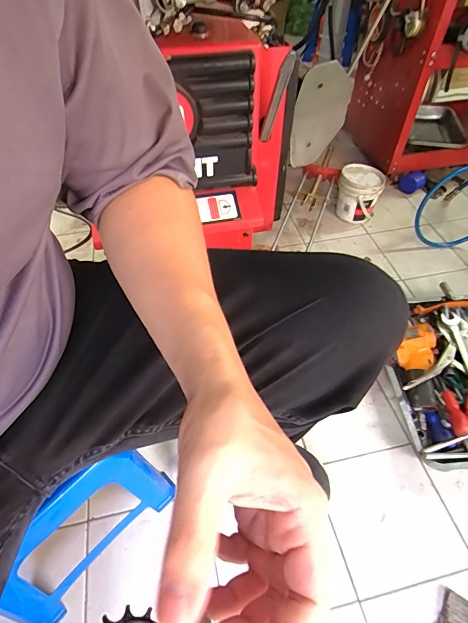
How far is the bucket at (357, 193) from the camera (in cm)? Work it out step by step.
Endpoints: (357, 163), (357, 224)
Physical size ≈ 17.6 cm
Apparent size = 224 - 163 = 61 px
Focal length ≈ 370 px
Depth = focal length × physical size / apparent size = 370 × 17.6 / 61 = 106.8 cm
